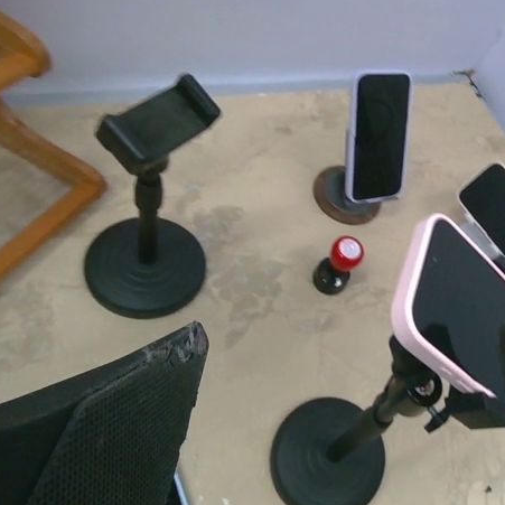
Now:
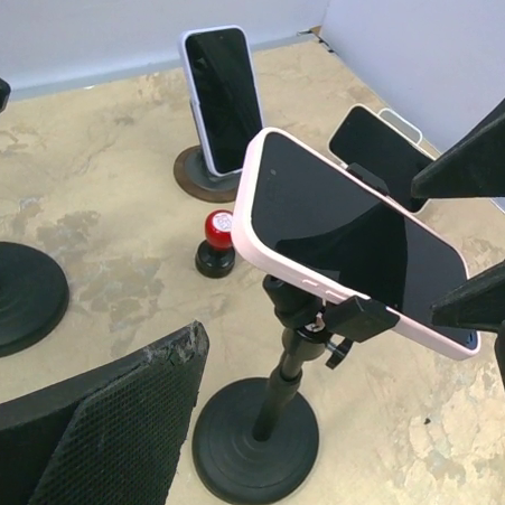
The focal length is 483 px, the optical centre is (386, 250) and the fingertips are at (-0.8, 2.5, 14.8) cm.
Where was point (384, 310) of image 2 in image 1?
[504, 410]
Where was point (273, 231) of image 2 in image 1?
[426, 317]
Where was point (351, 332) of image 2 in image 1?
[467, 419]
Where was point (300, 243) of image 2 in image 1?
[445, 331]
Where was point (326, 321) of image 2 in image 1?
[441, 403]
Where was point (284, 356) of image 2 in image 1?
[382, 401]
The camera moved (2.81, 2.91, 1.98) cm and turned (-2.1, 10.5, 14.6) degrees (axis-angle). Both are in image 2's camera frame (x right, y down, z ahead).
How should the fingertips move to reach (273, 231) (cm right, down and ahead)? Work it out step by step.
In image 1: (426, 317)
Lens distortion: small
Corrected for the turn = (426, 317) rotated by (2.1, -10.5, -14.6) degrees = (352, 298)
Disparity in x = 352 − 273 = 79 px
Pixels from centre = 352 − 386 = -34 px
Depth = (focal length × move right − pixels from centre × move ahead) ÷ disparity = (483 × 2.81 − (-34) × 1.98) ÷ 79 = (1357.23 − (-67.32)) ÷ 79 = 1424.55 ÷ 79 = 18.0 cm
Right of the camera = (x − centre x) × depth ÷ focal length = (273 − 386) × 18.0 ÷ 483 = -4.2 cm
Down from the camera = (y − centre y) × depth ÷ focal length = (231 − 250) × 18.0 ÷ 483 = -0.7 cm
From the fingertips = (right, down, depth) − fingertips = (-4.2, -0.7, 18.0) − (-0.8, 2.5, 14.8) = (-3.4, -3.2, 3.2) cm
Between the fingers? no
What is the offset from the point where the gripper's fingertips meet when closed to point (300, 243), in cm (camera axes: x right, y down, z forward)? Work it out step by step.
In image 1: (445, 331)
Lens distortion: small
Corrected for the turn = (445, 331) rotated by (2.1, -10.5, -14.6) degrees = (373, 306)
Disparity in x = 373 − 300 = 73 px
Pixels from centre = 373 − 386 = -13 px
Depth = (focal length × move right − pixels from centre × move ahead) ÷ disparity = (483 × 2.81 − (-13) × 1.98) ÷ 73 = (1357.23 − (-25.74)) ÷ 73 = 1382.97 ÷ 73 = 18.9 cm
Right of the camera = (x − centre x) × depth ÷ focal length = (300 − 386) × 18.9 ÷ 483 = -3.4 cm
Down from the camera = (y − centre y) × depth ÷ focal length = (243 − 250) × 18.9 ÷ 483 = -0.3 cm
From the fingertips = (right, down, depth) − fingertips = (-3.4, -0.3, 18.9) − (-0.8, 2.5, 14.8) = (-2.6, -2.8, 4.1) cm
Between the fingers? no
